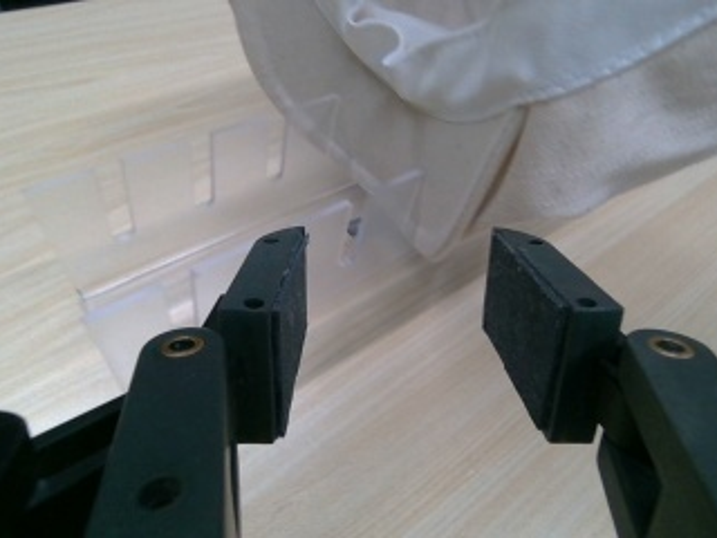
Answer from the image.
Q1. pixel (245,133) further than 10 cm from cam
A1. yes

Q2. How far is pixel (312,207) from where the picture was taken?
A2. about 28.2 cm

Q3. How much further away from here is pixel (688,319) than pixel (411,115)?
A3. about 6.4 cm

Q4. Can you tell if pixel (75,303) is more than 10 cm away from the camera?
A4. yes

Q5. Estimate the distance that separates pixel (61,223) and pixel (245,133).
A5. about 8.4 cm

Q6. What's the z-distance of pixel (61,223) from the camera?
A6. about 19.6 cm

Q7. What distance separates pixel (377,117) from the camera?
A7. about 22.4 cm

